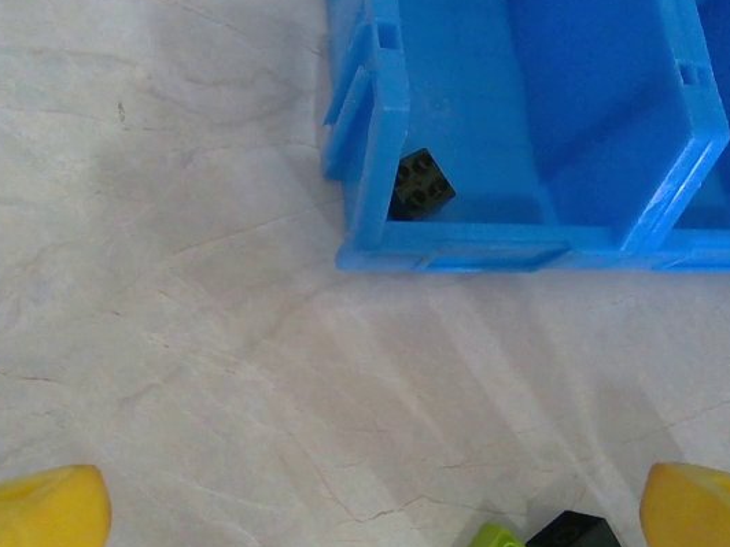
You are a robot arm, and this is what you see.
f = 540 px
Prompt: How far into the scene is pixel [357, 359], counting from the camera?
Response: Approximately 0.279 m.

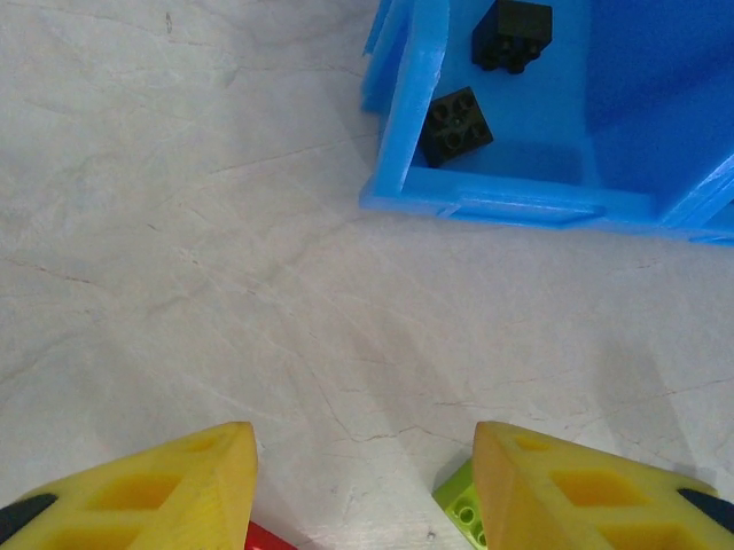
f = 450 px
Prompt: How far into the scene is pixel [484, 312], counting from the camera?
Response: Approximately 0.257 m.

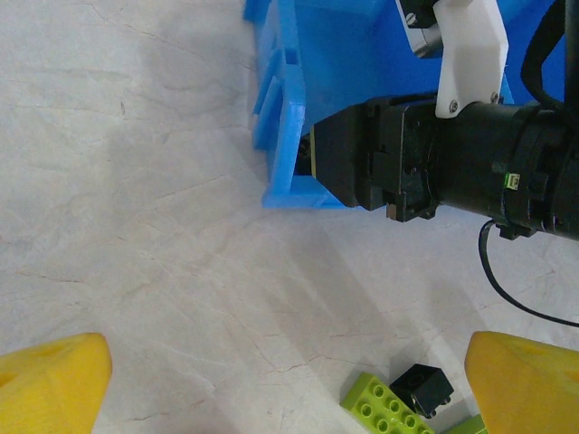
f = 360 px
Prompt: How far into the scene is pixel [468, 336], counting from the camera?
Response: Approximately 0.311 m.

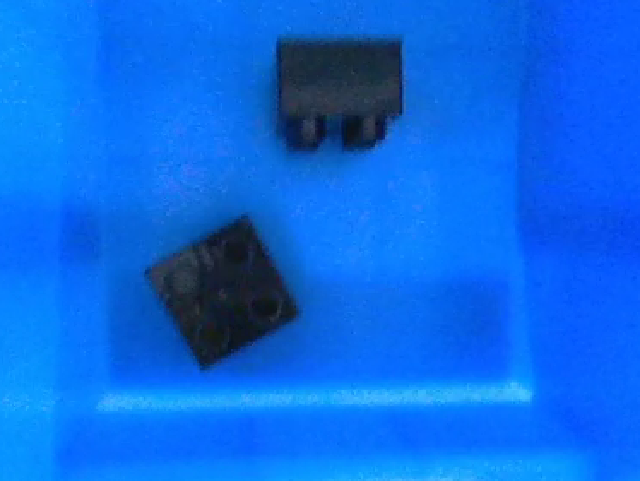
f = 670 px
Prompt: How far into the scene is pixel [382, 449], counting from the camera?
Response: Approximately 0.160 m.

